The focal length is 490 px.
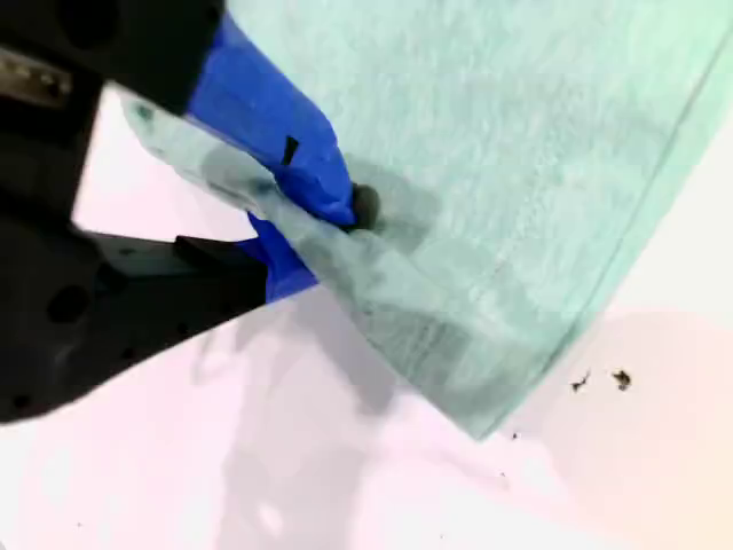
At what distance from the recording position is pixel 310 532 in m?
0.125

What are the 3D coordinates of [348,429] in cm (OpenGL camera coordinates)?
(-1.1, -4.6, -12.5)

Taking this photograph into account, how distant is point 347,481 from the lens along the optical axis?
12.3 cm

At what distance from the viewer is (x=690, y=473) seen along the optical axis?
3.64 inches

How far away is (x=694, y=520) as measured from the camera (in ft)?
0.297

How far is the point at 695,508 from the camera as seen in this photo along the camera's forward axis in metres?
0.091

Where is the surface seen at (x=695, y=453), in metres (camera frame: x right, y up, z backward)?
(0.056, -0.038, -0.093)

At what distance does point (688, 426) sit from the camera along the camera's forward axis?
0.309 ft

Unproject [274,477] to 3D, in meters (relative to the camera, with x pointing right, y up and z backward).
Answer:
(-0.031, -0.062, -0.133)

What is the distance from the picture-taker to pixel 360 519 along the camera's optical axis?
11.9cm

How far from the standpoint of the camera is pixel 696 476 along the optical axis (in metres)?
0.092

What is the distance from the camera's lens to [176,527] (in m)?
0.147
